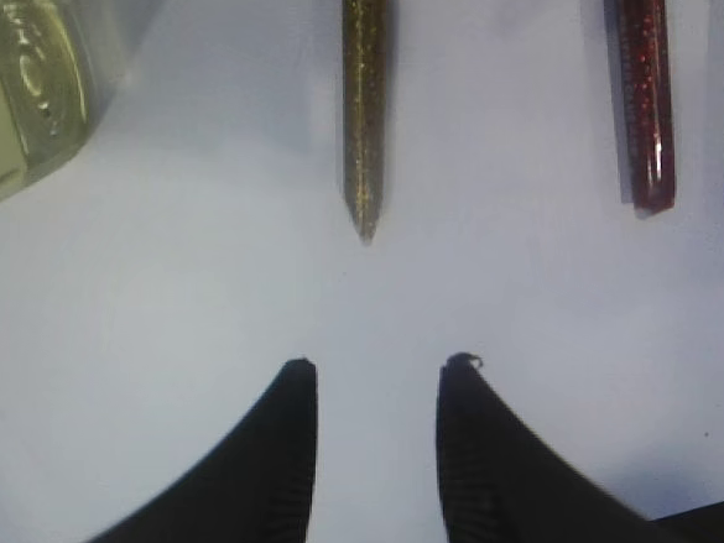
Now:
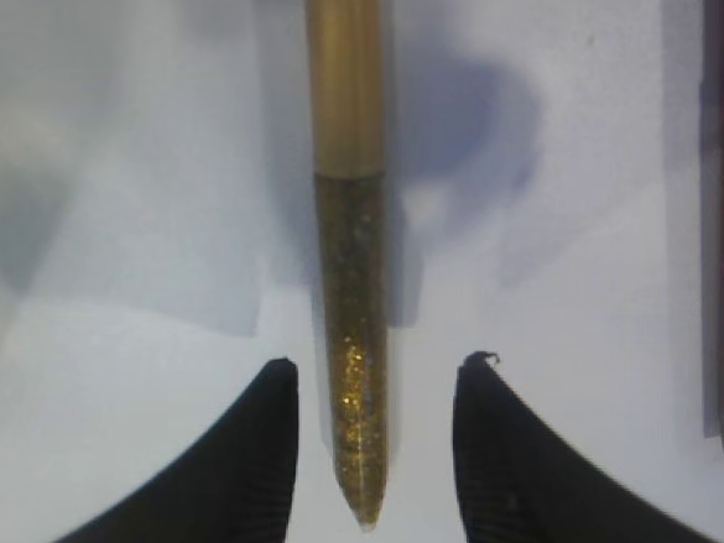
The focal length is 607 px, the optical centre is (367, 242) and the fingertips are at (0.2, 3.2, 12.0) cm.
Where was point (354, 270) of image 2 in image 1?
[364, 5]
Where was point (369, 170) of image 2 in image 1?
out of view
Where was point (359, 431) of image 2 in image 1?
[363, 144]
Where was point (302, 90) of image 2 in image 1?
out of view
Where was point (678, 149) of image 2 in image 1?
out of view
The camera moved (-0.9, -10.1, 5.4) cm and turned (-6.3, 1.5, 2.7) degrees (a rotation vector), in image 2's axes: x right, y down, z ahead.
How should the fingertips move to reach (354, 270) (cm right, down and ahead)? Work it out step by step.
In image 1: (364, 5)
Lens distortion: small
With the camera's turn undone = (364, 5) rotated by (6.3, -1.5, -2.7) degrees = (334, -75)
Parallax in y = -75 - 270 = -345 px
Pixels from centre = -75 - 242 = -317 px
Depth = (focal length * move down - pixels from centre * move ahead) / parallax = (607 * (-10.1) - (-317) * 5.4) / (-345) = (-6130.7 - (-1711.8)) / (-345) = -4418.9 / (-345) = 12.8 cm
Right of the camera = (x - centre x) * depth / focal length = (354 - 367) * 12.8 / 607 = -0.3 cm
Down from the camera = (y - centre y) * depth / focal length = (270 - 242) * 12.8 / 607 = 0.6 cm
From the fingertips = (right, down, depth) - fingertips = (-0.3, 0.6, 12.8) - (0.2, 3.2, 12.0) = (-0.5, -2.6, 0.8) cm
Between the fingers? no
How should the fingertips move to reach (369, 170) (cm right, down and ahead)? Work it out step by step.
In image 1: out of view, so can't triangulate
Estimated depth ≈ 11.5 cm
Right of the camera = (x - centre x) * depth / focal length = (369 - 367) * 11.5 / 607 = 0.0 cm
Down from the camera = (y - centre y) * depth / focal length = (170 - 242) * 11.5 / 607 = -1.4 cm
From the fingertips = (right, down, depth) - fingertips = (0.0, -1.4, 11.5) - (0.2, 3.2, 12.0) = (-0.2, -4.6, -0.5) cm
Between the fingers? no
